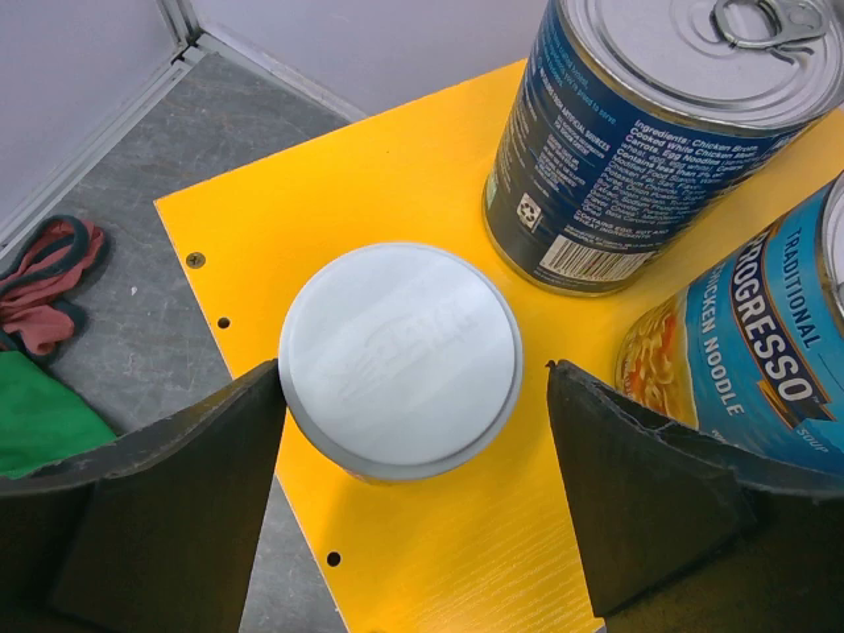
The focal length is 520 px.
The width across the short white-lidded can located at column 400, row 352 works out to 6.2 centimeters.
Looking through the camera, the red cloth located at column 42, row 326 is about 52.1 centimeters away.
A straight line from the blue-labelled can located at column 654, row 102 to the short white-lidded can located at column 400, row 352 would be 8.9 centimeters long.
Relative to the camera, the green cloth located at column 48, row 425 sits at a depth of 48.7 centimeters.
